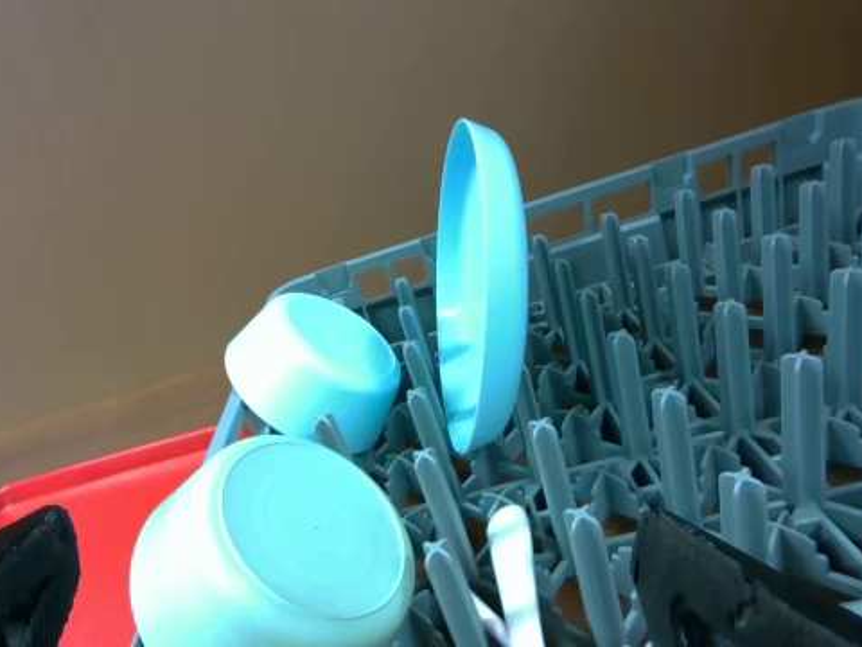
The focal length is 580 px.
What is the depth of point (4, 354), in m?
0.675
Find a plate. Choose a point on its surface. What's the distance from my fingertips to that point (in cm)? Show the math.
Where the fingertips would meet: pixel (353, 536), depth ≈ 9.5 cm
Plate: pixel (485, 290), depth ≈ 25.6 cm
Forward = object depth − fingertip depth = 25.6 − 9.5 = 16.1 cm
Right of the fingertips ≈ 5.7 cm
Down from the fingertips ≈ -4.9 cm
Total distance = √(forward² + right² + down²) = √(16.1² + 5.7² + (-4.9)²) = 17.8 cm
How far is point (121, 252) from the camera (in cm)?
61.6
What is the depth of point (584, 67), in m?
0.527
